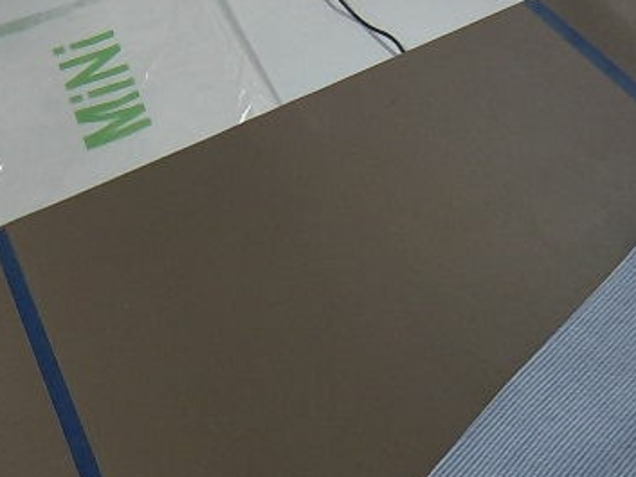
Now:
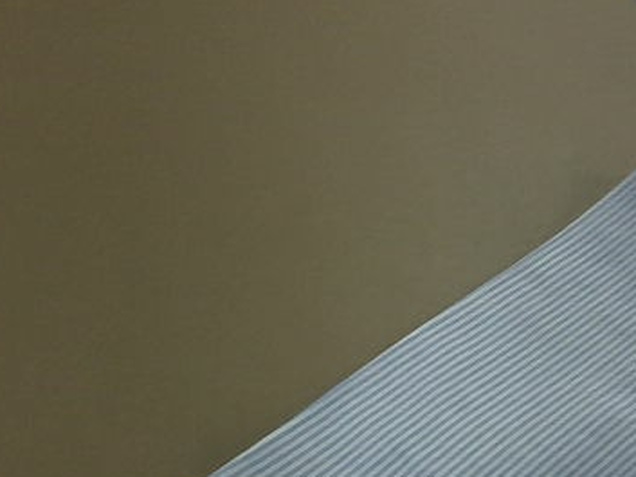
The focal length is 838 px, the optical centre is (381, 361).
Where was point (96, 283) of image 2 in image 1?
[365, 419]
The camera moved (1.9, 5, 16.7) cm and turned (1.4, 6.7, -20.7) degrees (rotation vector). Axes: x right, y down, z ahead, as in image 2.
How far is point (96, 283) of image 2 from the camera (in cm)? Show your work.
Same point in image 1: (365, 419)
Lens distortion: small
Without the rotation = (365, 419) rotated by (-1.4, -6.7, 20.7) degrees = (245, 413)
Shift in x = 245 - 96 = 149 px
Pixels from centre = 245 - 381 = -136 px
Depth = (focal length × move right - pixels from centre × move ahead) / shift = (838 × 1.9 - (-136) × 16.7) / 149 = (1592.2 - (-2271.2)) / 149 = 3863.4 / 149 = 25.9 cm
